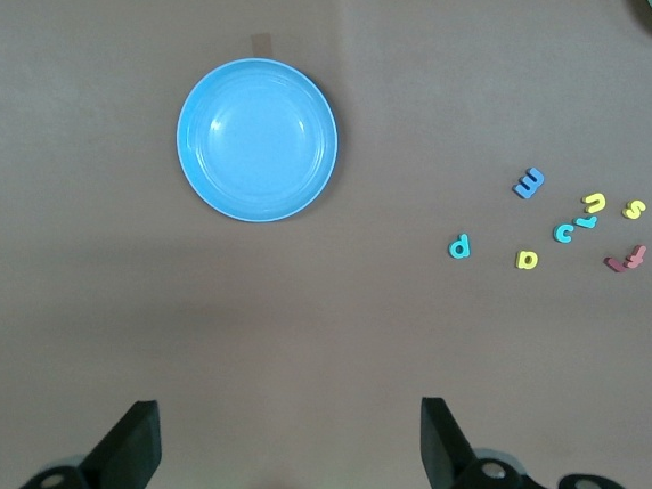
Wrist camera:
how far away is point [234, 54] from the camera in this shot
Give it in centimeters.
Looks like 53.9 cm.

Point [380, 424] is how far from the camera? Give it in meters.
The depth is 0.649 m.

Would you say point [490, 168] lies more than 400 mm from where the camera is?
yes

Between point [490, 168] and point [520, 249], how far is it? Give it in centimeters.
~11.8 cm

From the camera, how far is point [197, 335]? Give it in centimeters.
It's roughly 61.6 cm from the lens.

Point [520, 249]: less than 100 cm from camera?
yes

